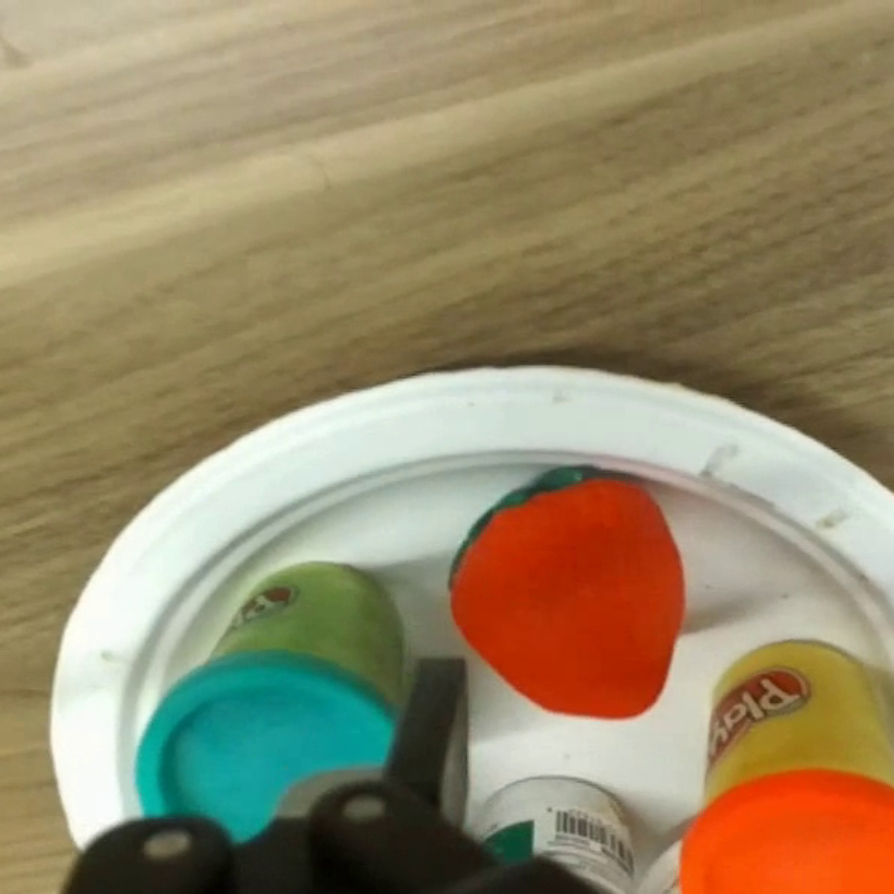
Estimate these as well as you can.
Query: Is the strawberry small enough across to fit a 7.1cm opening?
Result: Yes.
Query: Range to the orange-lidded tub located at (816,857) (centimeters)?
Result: 21.3cm.
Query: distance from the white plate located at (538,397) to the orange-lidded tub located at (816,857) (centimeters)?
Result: 10.3cm.
